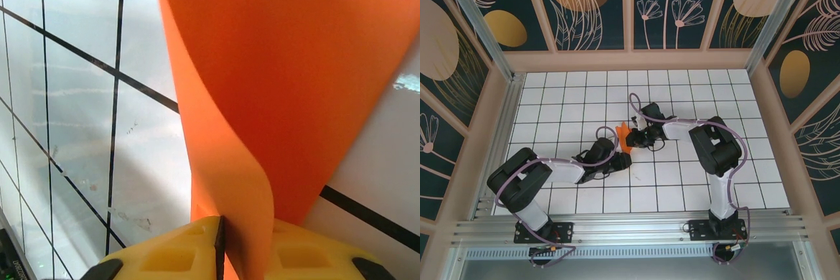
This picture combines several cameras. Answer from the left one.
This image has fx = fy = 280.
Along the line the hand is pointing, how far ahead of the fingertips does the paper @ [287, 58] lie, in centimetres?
About 0.7 centimetres.
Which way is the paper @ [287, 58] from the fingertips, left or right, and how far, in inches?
Right by 0.5 inches.
